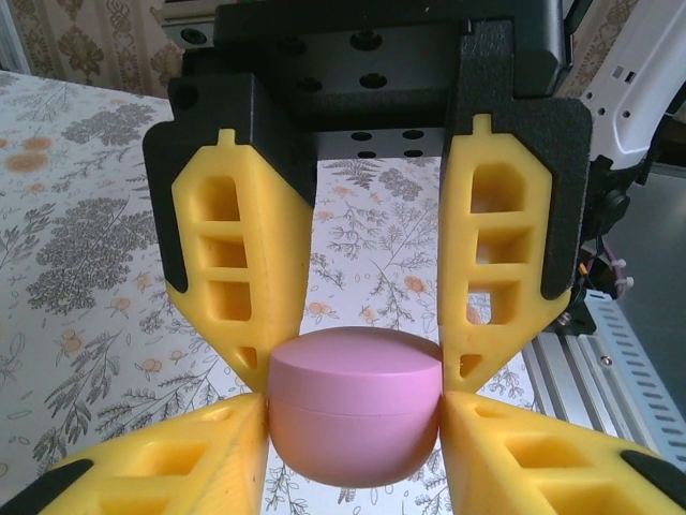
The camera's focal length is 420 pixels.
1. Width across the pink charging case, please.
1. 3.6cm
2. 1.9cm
1
